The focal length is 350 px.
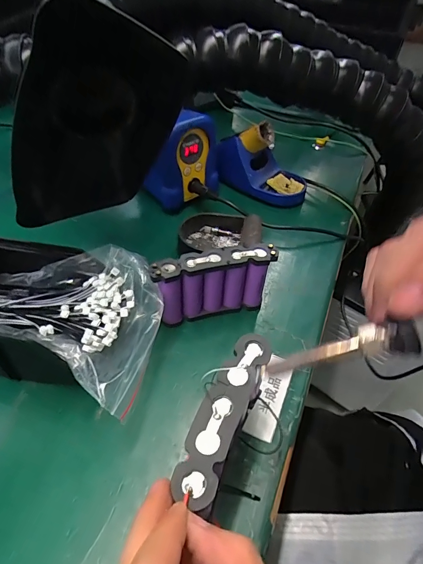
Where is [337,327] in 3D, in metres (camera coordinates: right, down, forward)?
(0.322, 0.118, 0.901)

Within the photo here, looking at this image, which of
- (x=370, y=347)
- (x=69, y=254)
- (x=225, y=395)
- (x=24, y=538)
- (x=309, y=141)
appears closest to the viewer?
(x=370, y=347)

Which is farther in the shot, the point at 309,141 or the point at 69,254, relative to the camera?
the point at 309,141

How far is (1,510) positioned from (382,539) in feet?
1.087

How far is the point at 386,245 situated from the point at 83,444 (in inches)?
10.37

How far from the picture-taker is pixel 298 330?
14.35 inches

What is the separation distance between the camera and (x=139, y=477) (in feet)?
0.864

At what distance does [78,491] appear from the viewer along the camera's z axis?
25.7 cm

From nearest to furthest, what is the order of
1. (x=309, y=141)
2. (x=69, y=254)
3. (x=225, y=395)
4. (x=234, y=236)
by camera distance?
1. (x=225, y=395)
2. (x=69, y=254)
3. (x=234, y=236)
4. (x=309, y=141)

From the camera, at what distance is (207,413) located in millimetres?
207

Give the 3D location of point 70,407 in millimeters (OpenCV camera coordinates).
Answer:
(-120, 107, 299)

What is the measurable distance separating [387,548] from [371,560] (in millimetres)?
19

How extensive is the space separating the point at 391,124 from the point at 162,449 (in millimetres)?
554

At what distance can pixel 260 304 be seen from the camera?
1.241 feet

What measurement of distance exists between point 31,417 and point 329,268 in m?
0.352

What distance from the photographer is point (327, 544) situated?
33.7 cm

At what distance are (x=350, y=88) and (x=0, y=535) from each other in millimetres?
621

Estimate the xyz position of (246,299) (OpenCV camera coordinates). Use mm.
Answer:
(37, 19, 370)

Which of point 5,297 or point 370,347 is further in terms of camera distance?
point 5,297

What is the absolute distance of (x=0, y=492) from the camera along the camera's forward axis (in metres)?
0.254

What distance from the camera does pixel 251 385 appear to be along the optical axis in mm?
220

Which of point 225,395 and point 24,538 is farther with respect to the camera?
point 24,538

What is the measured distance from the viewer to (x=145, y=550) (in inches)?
5.08
